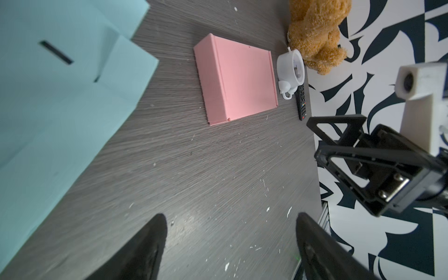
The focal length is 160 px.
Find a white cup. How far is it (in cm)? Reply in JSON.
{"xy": [289, 68], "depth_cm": 39.5}
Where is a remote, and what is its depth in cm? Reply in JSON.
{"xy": [301, 101], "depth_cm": 49.7}
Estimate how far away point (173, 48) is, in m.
0.202
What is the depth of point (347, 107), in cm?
58.7
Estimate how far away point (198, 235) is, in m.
0.215
